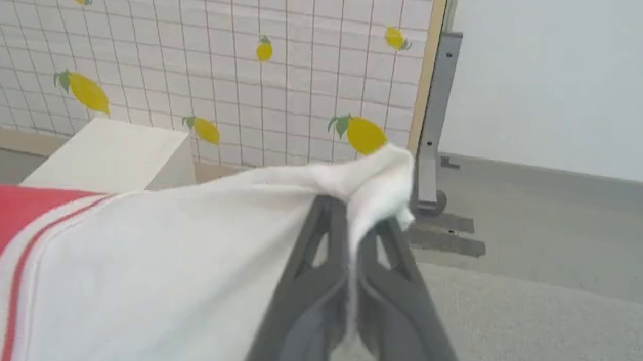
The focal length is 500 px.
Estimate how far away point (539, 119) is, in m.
0.999
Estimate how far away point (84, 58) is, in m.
0.928
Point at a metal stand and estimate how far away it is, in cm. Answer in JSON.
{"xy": [431, 199], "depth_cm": 95.8}
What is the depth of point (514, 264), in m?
0.906
